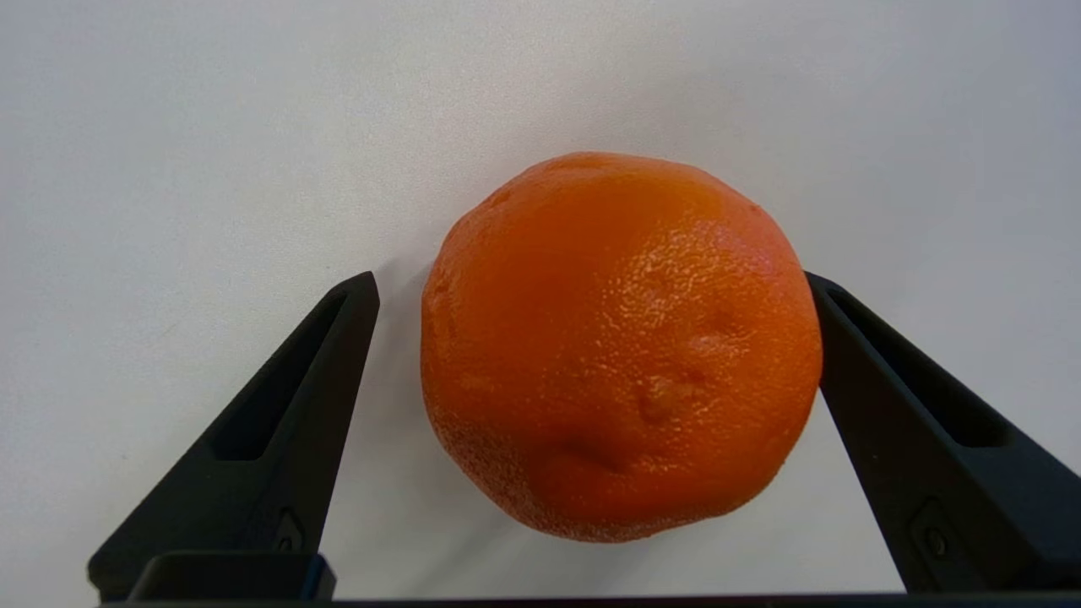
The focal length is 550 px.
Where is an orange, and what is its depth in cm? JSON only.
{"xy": [621, 343], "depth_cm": 7.5}
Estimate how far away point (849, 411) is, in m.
0.098
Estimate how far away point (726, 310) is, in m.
0.077
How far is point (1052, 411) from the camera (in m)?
0.182
